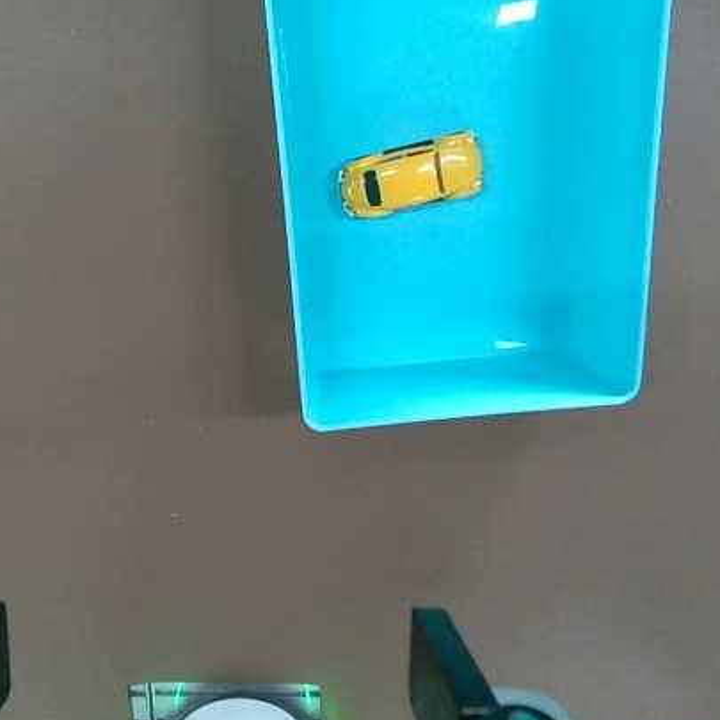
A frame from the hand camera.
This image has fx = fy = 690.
Against the yellow beetle car, is the turquoise bin at column 495, row 303 down or up in the picture?
A: up
B: down
B
Is the width of the yellow beetle car greater than 0.02 m?
A: Yes
B: No
A
